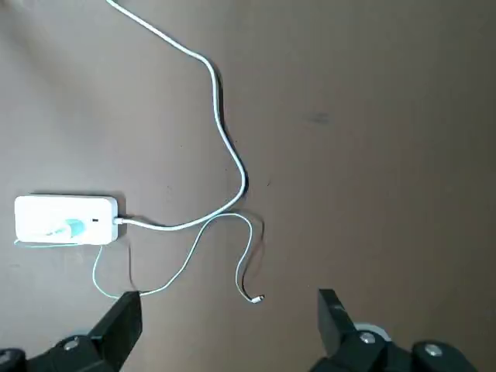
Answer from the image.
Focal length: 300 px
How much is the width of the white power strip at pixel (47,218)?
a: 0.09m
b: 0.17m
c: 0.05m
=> a
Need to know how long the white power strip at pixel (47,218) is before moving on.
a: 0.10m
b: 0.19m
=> b
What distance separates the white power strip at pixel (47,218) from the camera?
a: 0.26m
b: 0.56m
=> b
